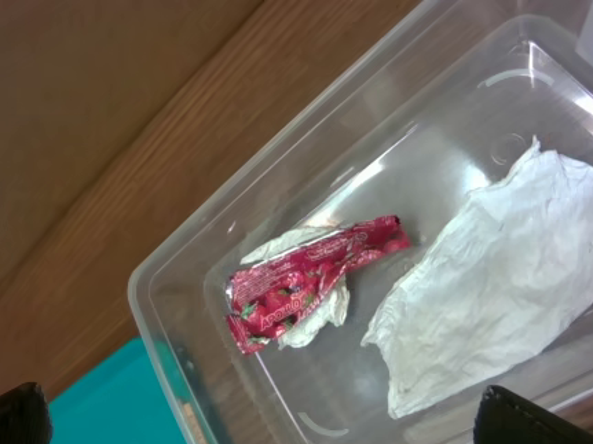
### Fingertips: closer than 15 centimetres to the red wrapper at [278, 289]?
no

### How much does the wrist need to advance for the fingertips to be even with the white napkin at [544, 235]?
171 millimetres

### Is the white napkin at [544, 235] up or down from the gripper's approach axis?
down

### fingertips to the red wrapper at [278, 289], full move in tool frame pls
right 12 millimetres, down 87 millimetres and forward 202 millimetres

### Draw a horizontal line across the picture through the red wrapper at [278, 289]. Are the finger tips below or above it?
below

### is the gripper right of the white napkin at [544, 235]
no

